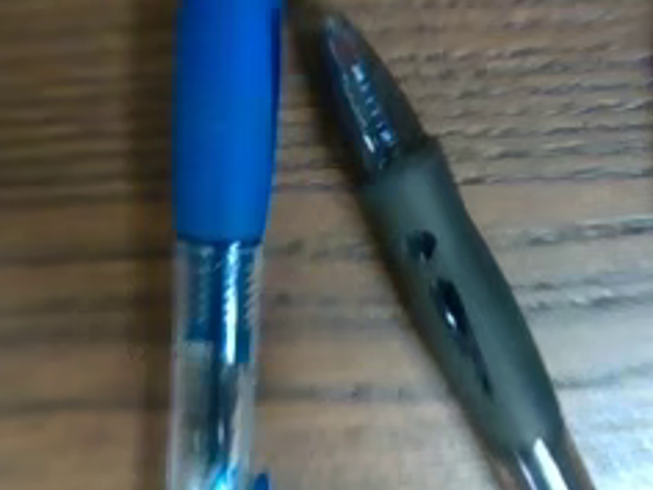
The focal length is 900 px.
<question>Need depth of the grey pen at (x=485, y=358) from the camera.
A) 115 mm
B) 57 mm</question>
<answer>A)</answer>
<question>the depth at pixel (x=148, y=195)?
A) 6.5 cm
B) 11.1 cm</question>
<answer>B)</answer>
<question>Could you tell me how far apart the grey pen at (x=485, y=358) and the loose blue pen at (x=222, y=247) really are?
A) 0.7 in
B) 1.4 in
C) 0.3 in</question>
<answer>B)</answer>
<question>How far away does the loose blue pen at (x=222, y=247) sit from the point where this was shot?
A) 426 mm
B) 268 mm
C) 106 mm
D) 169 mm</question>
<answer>C)</answer>
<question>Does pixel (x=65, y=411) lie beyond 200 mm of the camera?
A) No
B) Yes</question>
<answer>A)</answer>
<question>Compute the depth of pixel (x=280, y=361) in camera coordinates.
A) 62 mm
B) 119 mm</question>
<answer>B)</answer>
